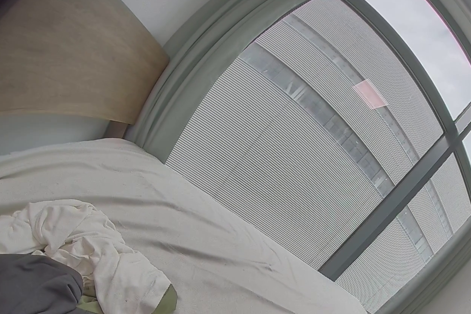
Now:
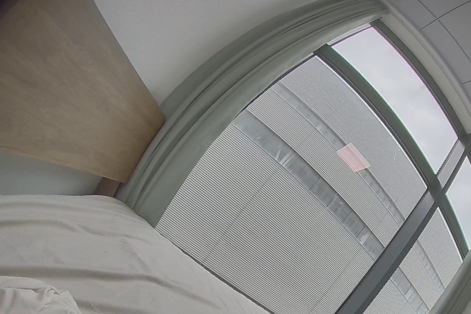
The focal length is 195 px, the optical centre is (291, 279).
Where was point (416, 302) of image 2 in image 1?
[420, 243]
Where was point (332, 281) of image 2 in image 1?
[338, 216]
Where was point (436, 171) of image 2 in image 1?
[454, 117]
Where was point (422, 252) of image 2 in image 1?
[432, 196]
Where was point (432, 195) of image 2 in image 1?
[447, 140]
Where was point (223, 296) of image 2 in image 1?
[233, 223]
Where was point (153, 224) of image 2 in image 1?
[163, 160]
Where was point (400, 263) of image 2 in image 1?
[409, 202]
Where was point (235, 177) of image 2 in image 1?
[243, 110]
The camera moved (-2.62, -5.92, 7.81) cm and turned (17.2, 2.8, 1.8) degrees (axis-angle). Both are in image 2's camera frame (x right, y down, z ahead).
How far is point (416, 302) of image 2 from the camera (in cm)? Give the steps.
Match in image 1: (420, 243)
Lens distortion: too large to triangulate
Estimated depth ~ 152.0 cm
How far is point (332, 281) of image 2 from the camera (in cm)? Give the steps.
Match in image 1: (338, 216)
Lens distortion: small
Without the rotation = (338, 216) rotated by (-17.2, -2.8, -1.8) degrees = (325, 276)
Shift in x = 325 - 332 = -7 px, too small to triangulate
Estimated depth ~ 136.0 cm
